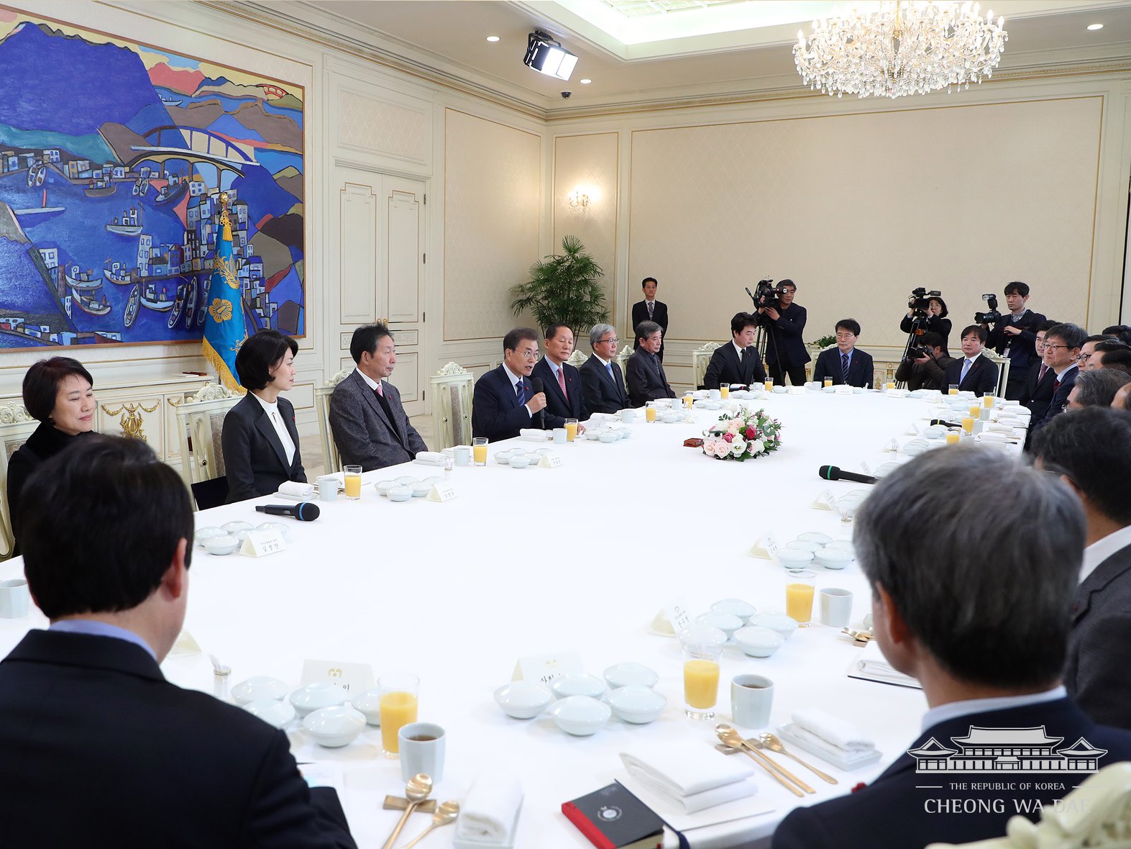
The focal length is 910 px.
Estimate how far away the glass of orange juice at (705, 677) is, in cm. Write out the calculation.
Endpoints: (704, 624), (692, 717)
True span ≈ 15.7 cm
Apparent span = √((704 - 692)² + (717 - 624)²) = 94 px
Depth = focal length × true span / apparent span = 910 × 15.7 / 94 = 152.0 cm
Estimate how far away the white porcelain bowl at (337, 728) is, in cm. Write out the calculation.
Endpoints: (302, 723), (365, 723)
True span ≈ 9.9 cm
Apparent span = 365 - 302 = 63 px
Depth = focal length × true span / apparent span = 910 × 9.9 / 63 = 143.0 cm
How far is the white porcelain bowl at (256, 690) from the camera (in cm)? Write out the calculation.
Endpoints: (230, 693), (288, 686)
True span ≈ 9.9 cm
Apparent span = √((288 - 230)² + (693 - 686)²) = 58 px
Depth = focal length × true span / apparent span = 910 × 9.9 / 58 = 155.3 cm
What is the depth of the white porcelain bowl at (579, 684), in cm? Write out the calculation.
Endpoints: (550, 684), (607, 684)
True span ≈ 9.9 cm
Apparent span = 607 - 550 = 57 px
Depth = focal length × true span / apparent span = 910 × 9.9 / 57 = 158.1 cm
